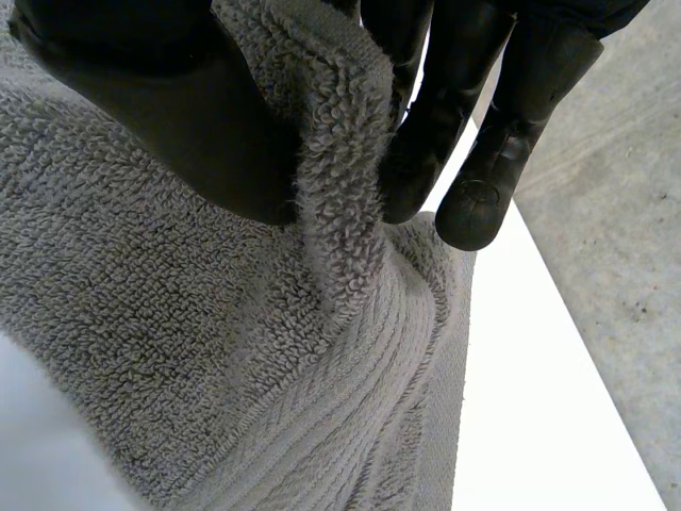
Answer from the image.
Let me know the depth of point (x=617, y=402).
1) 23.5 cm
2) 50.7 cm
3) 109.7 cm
2
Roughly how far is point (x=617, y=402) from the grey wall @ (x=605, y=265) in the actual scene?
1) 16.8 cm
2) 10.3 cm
1
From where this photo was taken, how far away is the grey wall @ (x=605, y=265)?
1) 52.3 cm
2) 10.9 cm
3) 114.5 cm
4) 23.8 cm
1
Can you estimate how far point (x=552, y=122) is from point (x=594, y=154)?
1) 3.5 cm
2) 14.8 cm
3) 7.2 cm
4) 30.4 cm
3
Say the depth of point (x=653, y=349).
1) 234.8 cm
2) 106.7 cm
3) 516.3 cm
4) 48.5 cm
4
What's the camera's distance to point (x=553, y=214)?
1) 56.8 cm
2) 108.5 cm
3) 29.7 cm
1
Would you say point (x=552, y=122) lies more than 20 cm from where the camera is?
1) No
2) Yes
2
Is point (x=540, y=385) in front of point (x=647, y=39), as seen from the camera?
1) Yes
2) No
1
